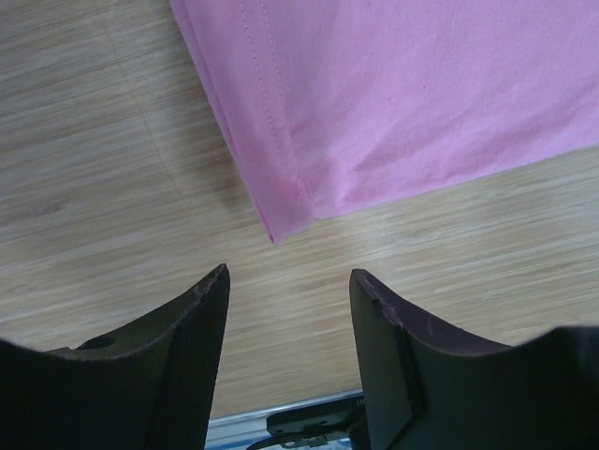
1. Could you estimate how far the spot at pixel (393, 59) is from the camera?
0.123 m
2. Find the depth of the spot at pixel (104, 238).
0.164 m
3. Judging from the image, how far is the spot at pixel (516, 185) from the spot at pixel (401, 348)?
0.130 m
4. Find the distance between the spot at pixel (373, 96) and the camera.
0.132 m
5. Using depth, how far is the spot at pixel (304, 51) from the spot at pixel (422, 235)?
0.110 m
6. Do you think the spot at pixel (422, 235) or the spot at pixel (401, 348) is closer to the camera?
the spot at pixel (401, 348)
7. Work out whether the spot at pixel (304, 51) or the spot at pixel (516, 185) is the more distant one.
the spot at pixel (516, 185)
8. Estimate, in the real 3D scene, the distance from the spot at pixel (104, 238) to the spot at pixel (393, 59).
0.140 m
